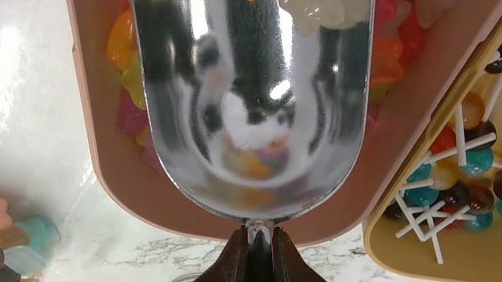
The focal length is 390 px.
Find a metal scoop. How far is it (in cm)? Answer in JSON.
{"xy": [259, 104], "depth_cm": 11.3}
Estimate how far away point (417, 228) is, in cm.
17.9
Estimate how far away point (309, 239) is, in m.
0.17
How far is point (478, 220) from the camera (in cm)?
19.4
